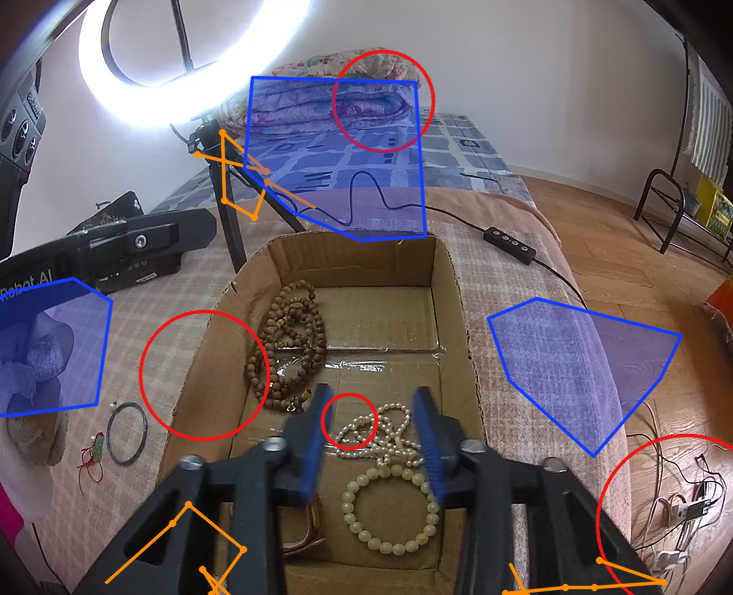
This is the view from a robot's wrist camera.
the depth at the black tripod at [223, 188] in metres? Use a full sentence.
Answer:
The z-distance from the camera to the black tripod at [223, 188] is 0.240 m.
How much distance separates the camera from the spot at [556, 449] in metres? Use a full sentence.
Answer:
The spot at [556, 449] has a depth from the camera of 0.160 m.
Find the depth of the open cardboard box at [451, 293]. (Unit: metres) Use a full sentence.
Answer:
From the viewpoint of this photo, the open cardboard box at [451, 293] is 0.198 m away.
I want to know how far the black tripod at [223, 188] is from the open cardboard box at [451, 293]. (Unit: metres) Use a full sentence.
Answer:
From the black tripod at [223, 188] to the open cardboard box at [451, 293] it is 0.243 m.
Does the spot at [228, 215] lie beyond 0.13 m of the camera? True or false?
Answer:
true
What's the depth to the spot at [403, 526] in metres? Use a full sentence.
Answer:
The distance between the lens and the spot at [403, 526] is 0.138 m.
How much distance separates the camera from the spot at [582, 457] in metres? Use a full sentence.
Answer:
Looking through the camera, the spot at [582, 457] is about 0.149 m away.
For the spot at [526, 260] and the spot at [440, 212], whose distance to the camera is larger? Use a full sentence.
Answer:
Out of the spot at [526, 260] and the spot at [440, 212], the one further from the camera is the spot at [440, 212].
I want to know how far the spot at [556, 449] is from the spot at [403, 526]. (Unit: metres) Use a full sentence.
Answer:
The 3D distance between the spot at [556, 449] and the spot at [403, 526] comes to 0.125 m.
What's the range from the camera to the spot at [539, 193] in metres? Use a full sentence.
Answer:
The spot at [539, 193] lies at roughly 1.126 m from the camera.
